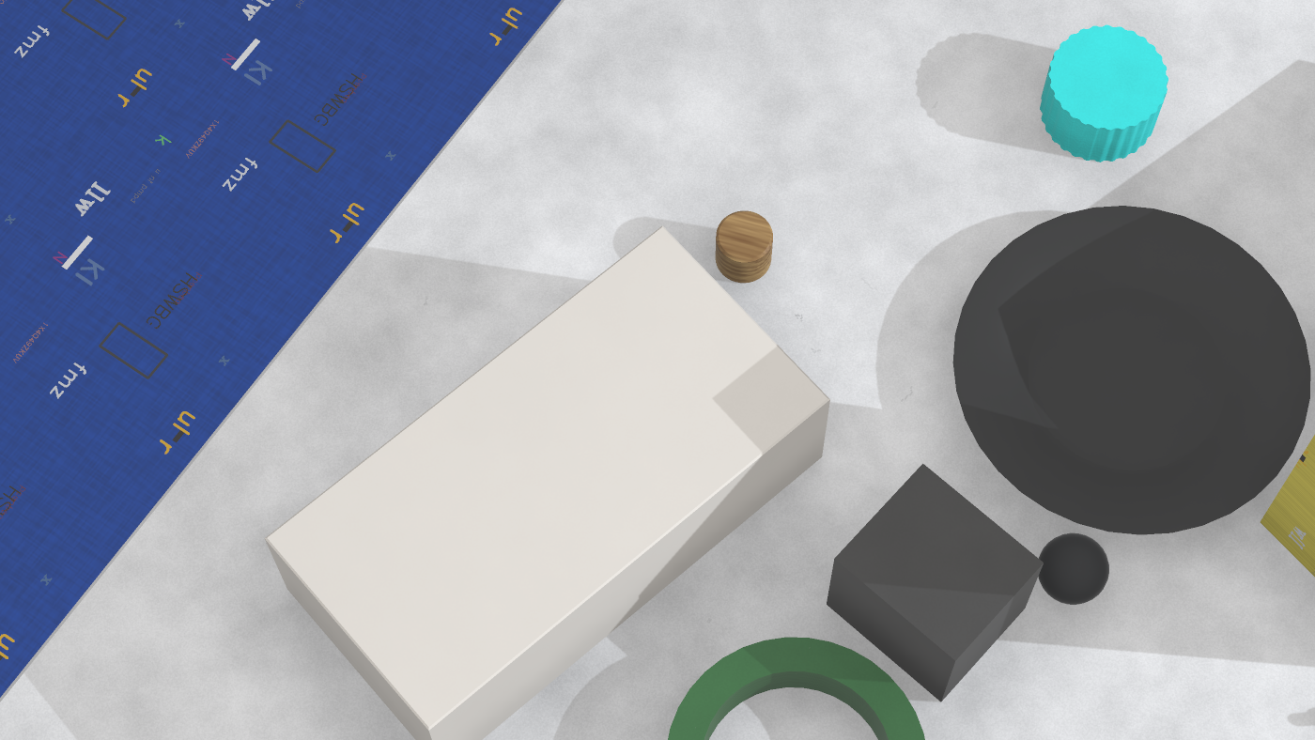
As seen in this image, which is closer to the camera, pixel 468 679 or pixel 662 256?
pixel 468 679

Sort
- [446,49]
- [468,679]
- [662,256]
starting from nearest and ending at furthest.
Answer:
[468,679]
[662,256]
[446,49]

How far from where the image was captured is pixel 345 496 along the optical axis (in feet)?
3.384

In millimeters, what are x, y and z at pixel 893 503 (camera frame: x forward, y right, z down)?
(1036, 94, 53)

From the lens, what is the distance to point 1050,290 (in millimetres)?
1128

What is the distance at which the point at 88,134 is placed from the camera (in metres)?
2.032

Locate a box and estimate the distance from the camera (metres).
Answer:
(552,493), 1.031 metres

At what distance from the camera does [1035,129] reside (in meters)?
1.168

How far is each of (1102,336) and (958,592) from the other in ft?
0.531

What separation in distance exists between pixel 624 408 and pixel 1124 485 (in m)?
0.217

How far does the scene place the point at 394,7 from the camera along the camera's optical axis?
2074mm

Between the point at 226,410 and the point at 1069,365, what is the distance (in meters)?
0.962

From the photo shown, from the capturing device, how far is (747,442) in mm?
1039

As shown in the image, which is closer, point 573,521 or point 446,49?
point 573,521

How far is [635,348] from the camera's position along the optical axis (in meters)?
1.055

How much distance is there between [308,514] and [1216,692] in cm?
37.6

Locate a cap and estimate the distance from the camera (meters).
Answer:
[1104,93], 1.140 meters

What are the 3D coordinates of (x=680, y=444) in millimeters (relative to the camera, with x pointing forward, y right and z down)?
(1039, 9, 30)

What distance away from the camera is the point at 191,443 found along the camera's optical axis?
193.3cm
